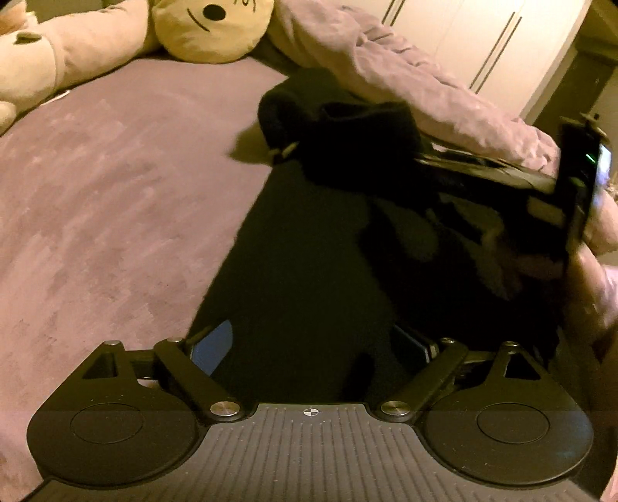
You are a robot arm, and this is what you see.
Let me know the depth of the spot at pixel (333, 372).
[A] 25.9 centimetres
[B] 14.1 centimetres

B

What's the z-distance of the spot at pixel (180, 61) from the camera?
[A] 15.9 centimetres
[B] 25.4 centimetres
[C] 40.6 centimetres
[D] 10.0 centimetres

C

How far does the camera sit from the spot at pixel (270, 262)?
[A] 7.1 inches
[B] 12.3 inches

A

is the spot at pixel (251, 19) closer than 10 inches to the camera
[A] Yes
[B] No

B

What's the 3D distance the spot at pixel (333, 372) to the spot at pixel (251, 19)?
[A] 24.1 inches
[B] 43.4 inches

A

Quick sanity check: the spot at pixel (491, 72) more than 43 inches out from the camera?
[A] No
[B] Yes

B

